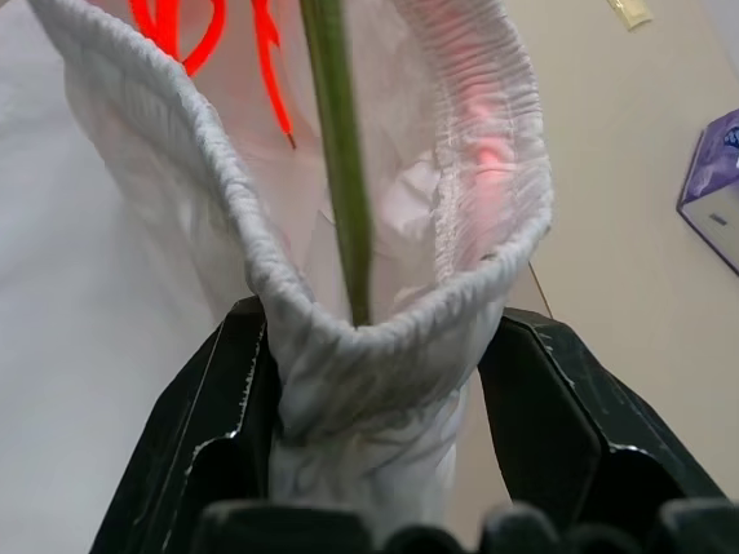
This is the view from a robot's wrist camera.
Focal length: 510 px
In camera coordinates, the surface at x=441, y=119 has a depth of 11 centimetres.
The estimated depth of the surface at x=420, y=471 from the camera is 8 centimetres.
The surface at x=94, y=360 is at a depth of 19 centimetres.
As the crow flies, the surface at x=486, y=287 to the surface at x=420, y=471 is 3 centimetres.
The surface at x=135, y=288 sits 21 centimetres from the camera.
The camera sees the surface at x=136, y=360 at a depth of 20 centimetres.
